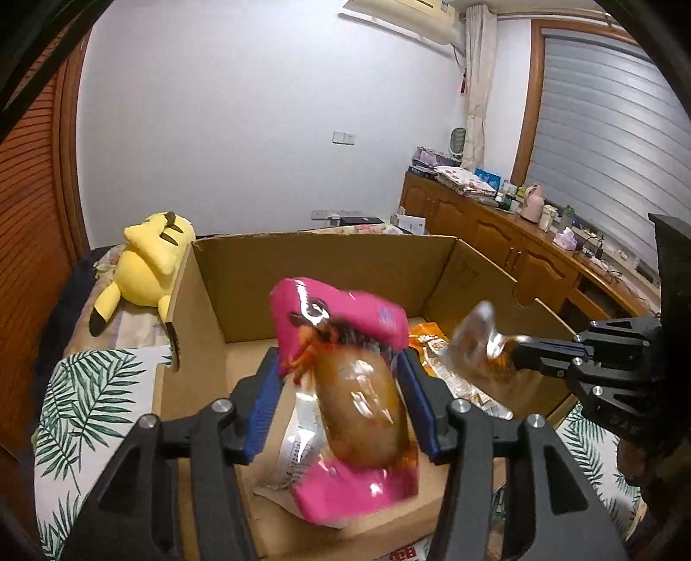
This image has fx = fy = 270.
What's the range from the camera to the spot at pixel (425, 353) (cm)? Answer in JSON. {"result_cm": 29.5}
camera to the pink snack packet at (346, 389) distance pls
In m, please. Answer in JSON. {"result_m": 0.101}
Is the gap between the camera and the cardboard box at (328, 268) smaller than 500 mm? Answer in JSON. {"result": true}
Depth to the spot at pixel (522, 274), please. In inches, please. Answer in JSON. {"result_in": 47.7}
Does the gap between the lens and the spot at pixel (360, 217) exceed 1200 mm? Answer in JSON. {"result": true}
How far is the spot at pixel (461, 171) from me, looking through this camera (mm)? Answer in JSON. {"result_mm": 1647}
